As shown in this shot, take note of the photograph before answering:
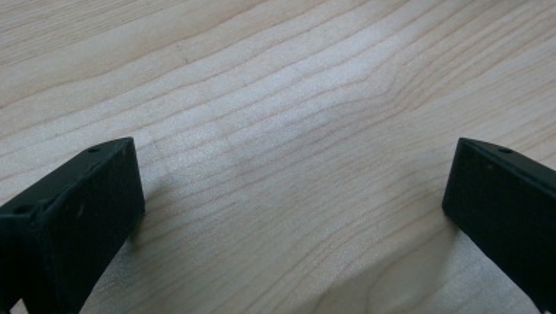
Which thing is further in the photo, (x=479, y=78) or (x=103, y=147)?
(x=479, y=78)

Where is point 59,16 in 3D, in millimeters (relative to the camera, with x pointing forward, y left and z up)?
(123, 89, 57)

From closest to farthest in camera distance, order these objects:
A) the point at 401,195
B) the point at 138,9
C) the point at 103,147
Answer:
the point at 103,147, the point at 401,195, the point at 138,9

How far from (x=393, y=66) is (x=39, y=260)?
12.0cm

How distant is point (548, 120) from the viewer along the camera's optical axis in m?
0.111

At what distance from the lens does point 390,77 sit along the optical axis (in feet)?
0.380

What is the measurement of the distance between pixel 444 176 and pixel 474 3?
3.24 inches

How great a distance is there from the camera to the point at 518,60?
0.395 feet

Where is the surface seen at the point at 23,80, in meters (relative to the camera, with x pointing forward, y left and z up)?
(0.111, 0.094, 0.028)

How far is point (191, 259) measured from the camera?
0.294 ft

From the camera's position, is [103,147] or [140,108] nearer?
[103,147]

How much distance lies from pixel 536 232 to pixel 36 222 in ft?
0.304

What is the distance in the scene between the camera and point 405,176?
0.332 ft

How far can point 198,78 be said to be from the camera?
11.3 cm

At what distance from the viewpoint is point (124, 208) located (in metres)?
0.075

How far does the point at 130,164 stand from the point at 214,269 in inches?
1.49

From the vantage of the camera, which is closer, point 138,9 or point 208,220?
point 208,220

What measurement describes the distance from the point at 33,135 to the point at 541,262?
0.145 meters

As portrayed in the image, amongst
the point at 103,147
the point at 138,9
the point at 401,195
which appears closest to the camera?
the point at 103,147

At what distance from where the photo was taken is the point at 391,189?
0.099 meters

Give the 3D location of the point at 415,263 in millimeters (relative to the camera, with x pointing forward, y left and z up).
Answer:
(91, -41, -31)

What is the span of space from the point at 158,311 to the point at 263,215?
1.56 inches

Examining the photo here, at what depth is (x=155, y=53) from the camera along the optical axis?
0.117 m
